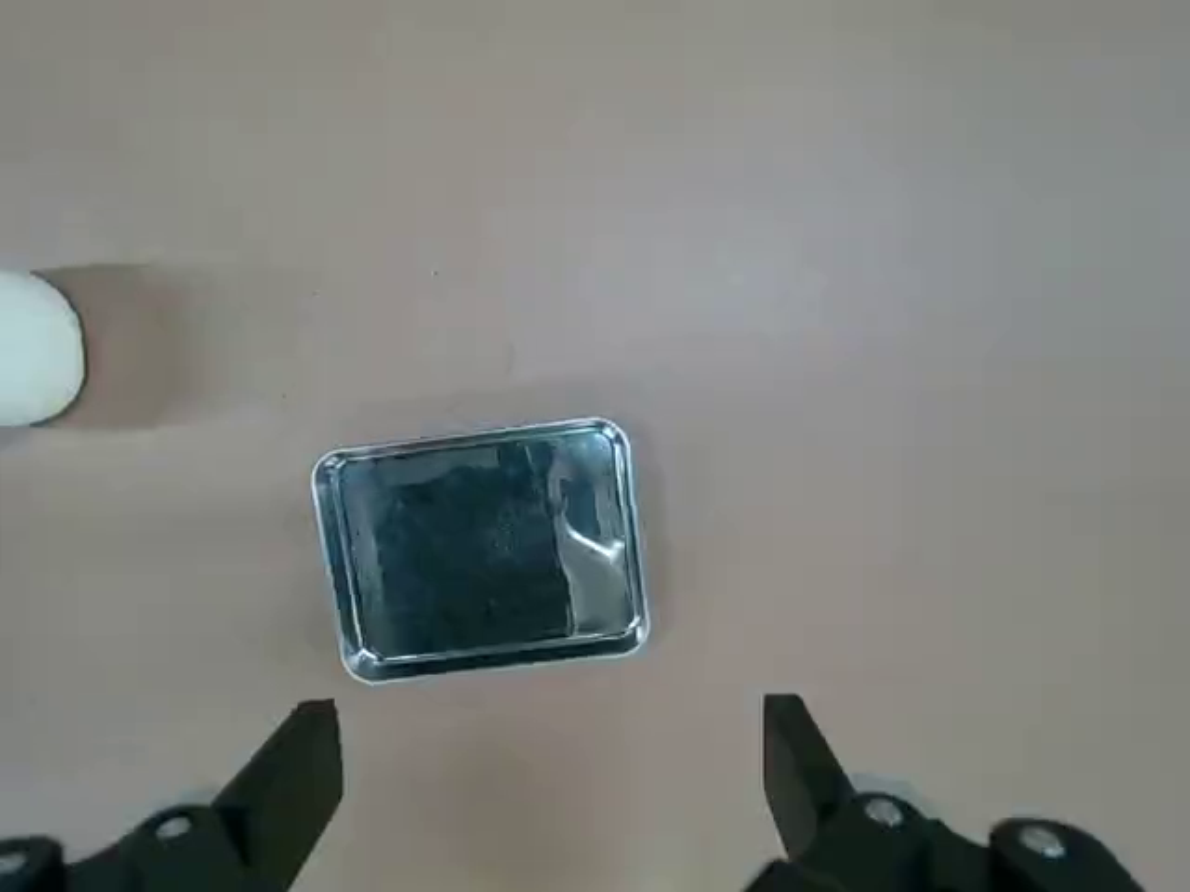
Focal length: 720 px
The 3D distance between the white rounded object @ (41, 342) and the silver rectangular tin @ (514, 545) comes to 39.6 centimeters.
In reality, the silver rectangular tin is 26.9 centimeters wide.
